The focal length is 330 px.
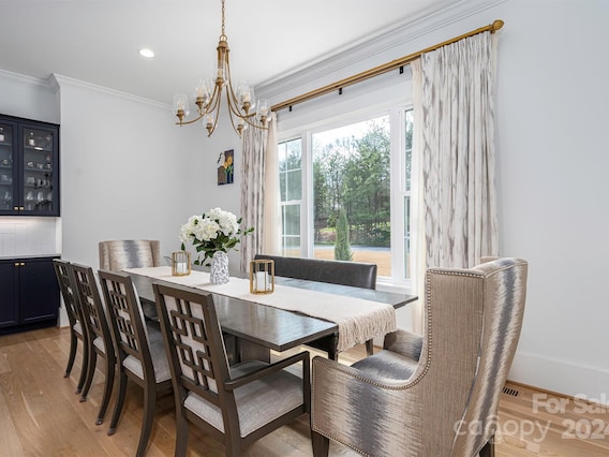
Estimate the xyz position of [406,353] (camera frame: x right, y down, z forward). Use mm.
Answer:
(565, 691, 1847)

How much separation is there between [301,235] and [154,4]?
2.66 metres

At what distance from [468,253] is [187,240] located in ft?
6.96

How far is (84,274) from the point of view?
6.51ft

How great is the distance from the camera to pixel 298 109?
4015 mm

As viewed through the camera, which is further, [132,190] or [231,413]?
[132,190]

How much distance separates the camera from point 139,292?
2.17 m

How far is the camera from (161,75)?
13.2 feet

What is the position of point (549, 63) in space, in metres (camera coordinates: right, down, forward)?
(1.72, -1.16, 2.36)

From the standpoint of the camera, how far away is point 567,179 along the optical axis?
230 cm

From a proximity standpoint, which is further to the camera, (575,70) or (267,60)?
(267,60)

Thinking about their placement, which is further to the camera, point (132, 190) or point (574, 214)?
point (132, 190)

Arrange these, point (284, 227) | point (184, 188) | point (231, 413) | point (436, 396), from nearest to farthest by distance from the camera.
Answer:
point (436, 396) → point (231, 413) → point (284, 227) → point (184, 188)

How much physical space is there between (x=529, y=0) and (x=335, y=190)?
7.39ft

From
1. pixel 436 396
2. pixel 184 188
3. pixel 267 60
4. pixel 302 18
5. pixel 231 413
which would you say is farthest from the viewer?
pixel 184 188

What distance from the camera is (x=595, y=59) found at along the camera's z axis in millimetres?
2188

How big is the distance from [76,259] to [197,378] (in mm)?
3686

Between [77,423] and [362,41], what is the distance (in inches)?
149

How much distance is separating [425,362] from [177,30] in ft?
11.1

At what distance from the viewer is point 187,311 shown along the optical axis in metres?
1.33

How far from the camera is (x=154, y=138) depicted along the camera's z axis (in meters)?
5.01

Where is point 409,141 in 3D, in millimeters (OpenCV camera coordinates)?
(1002, -839, 3207)

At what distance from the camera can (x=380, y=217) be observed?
3.42 meters
